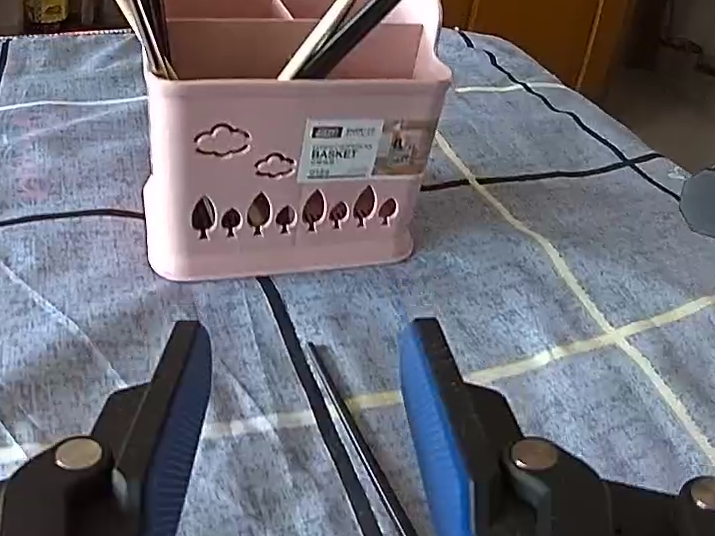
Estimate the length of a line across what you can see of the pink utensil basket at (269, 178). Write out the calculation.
Real size ≈ 13.9 cm
Edges: (149, 120), (436, 125)
Apparent size = √((436 - 149)² + (125 - 120)²) = 287 px
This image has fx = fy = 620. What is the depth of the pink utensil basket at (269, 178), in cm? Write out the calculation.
Depth = focal length × real size / apparent size = 620 × 13.9 / 287 = 30.0 cm
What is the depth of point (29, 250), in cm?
30.9
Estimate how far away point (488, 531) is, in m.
0.067
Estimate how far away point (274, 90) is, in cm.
26.8
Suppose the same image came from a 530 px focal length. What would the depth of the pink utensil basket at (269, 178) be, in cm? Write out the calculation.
Depth = focal length × real size / apparent size = 530 × 13.9 / 287 = 25.7 cm
